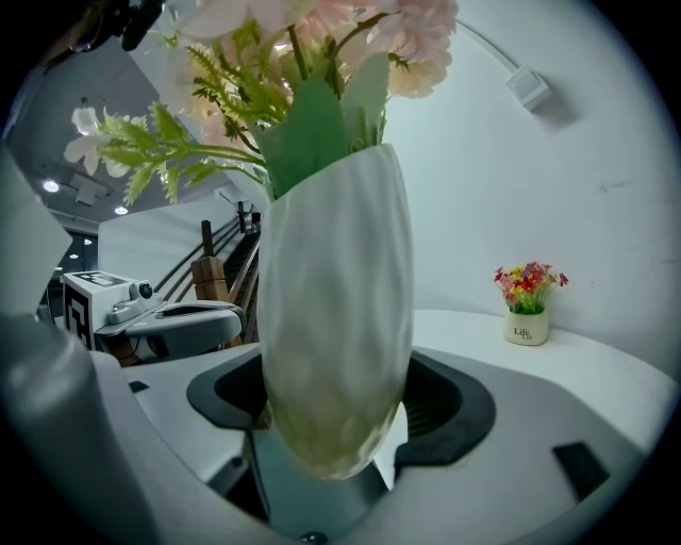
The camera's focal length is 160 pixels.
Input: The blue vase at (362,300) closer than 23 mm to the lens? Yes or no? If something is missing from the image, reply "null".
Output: null
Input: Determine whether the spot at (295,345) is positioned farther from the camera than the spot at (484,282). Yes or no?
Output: no
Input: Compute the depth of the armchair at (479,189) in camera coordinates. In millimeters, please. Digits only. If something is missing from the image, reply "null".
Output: null
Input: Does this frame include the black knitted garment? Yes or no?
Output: no
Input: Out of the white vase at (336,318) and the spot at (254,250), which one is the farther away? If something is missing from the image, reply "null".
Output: spot at (254,250)
